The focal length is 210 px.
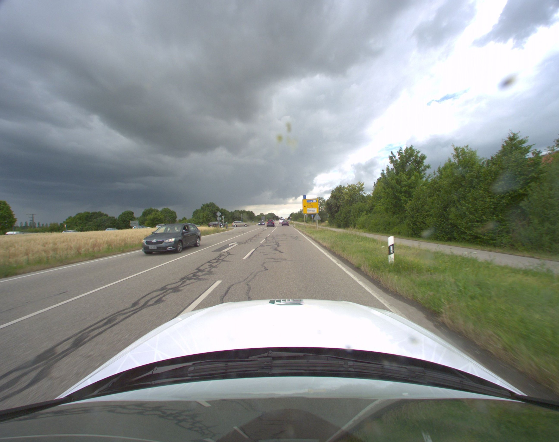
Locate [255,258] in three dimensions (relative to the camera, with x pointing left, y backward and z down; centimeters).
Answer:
(111, -838, 152)

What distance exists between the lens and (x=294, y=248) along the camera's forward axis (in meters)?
11.2

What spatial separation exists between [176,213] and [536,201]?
288 ft

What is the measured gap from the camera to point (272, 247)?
11924 millimetres

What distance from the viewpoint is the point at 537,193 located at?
8.45 meters

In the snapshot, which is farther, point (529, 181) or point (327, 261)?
point (529, 181)

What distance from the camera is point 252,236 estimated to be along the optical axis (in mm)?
20381

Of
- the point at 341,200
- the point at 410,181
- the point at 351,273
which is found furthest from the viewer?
the point at 341,200

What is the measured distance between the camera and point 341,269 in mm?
6377

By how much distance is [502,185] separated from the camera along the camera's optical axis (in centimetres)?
993

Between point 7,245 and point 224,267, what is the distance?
9466 mm

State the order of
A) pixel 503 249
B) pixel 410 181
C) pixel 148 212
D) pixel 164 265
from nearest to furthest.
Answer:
pixel 164 265 → pixel 503 249 → pixel 410 181 → pixel 148 212

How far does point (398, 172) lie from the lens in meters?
20.7

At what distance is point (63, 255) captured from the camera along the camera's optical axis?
8.96 meters

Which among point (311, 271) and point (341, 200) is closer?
point (311, 271)

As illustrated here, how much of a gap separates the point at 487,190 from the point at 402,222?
8598mm

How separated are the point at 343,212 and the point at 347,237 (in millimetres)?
20731

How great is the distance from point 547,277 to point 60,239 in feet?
57.9

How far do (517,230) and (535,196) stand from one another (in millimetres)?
1641

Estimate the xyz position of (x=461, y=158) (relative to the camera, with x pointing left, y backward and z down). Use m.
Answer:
(-12.52, -14.70, -4.25)

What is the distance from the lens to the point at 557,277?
430 centimetres

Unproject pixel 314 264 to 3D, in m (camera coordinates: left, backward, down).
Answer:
(-1.02, -7.00, 1.49)

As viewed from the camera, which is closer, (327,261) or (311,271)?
(311,271)
